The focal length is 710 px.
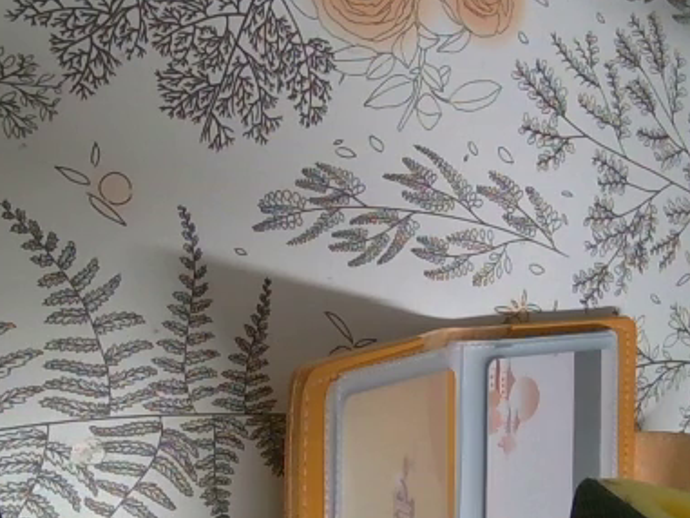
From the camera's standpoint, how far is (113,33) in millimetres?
150

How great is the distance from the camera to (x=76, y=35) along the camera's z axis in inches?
5.74

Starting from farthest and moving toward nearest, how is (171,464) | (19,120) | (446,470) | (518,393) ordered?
(518,393) → (446,470) → (171,464) → (19,120)

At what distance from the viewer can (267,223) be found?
173mm

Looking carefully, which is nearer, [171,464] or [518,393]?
[171,464]

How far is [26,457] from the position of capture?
0.14 metres

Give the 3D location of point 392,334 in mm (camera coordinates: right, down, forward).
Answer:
(12, 20, 195)

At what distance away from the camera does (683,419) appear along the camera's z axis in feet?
0.89

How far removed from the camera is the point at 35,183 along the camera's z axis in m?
0.14

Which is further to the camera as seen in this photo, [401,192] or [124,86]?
[401,192]

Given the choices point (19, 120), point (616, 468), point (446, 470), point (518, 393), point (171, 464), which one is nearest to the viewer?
point (19, 120)

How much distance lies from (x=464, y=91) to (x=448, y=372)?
81 mm

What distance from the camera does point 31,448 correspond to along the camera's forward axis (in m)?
0.14

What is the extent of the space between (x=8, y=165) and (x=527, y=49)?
0.514ft

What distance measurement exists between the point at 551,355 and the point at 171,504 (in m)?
0.12

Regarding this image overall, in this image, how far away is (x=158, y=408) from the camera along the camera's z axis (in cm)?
15.8

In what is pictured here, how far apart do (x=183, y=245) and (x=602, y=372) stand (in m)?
0.14

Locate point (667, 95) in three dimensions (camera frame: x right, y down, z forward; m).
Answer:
(0.113, -0.058, 0.261)

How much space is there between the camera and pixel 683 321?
0.886 ft

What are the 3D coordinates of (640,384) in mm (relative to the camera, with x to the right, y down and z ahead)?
(102, 44, 256)

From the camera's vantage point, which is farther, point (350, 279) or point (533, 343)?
point (533, 343)

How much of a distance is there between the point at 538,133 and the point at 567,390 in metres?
0.08

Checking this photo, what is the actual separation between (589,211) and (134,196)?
152 mm
